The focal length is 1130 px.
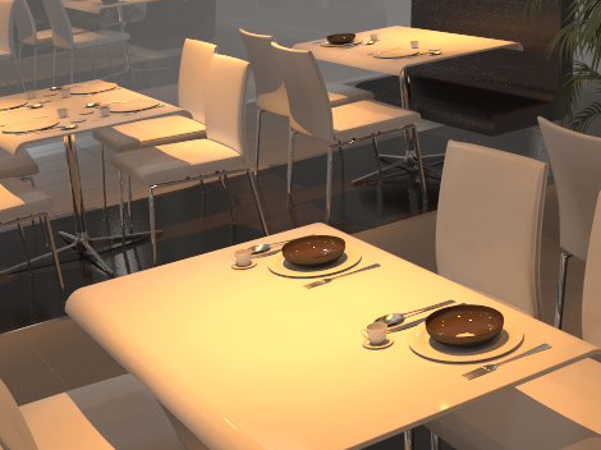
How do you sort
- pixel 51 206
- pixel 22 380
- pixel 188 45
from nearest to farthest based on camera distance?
pixel 22 380 → pixel 51 206 → pixel 188 45

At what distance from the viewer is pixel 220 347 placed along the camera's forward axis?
2.54 m

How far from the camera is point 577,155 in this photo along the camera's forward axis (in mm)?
3441

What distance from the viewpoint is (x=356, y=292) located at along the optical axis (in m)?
2.76

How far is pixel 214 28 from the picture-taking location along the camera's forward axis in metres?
8.07

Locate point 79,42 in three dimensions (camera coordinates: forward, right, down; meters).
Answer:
(7.63, -1.49, -1.23)

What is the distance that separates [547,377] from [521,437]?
296 mm

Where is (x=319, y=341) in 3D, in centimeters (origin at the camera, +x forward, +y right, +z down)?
(251, 4, 25)

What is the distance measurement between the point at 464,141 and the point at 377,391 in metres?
4.75

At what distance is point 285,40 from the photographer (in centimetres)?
837

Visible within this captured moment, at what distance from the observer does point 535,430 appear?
2.57 meters

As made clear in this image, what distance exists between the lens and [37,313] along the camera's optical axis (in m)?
4.89

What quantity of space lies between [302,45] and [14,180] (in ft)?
6.54

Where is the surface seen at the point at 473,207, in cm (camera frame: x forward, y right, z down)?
(335, 51, -5)

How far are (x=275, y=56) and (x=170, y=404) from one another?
3797 millimetres

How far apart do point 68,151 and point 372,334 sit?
325cm

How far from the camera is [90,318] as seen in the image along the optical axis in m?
2.84

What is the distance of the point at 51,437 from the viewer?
111 inches

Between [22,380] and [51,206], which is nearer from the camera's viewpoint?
[22,380]

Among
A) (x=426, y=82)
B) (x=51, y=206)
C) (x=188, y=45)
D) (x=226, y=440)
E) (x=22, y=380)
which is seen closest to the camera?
(x=226, y=440)

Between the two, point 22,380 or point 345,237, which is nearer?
point 345,237

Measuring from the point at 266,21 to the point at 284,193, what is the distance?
8.09 feet

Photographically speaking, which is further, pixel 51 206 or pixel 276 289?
pixel 51 206
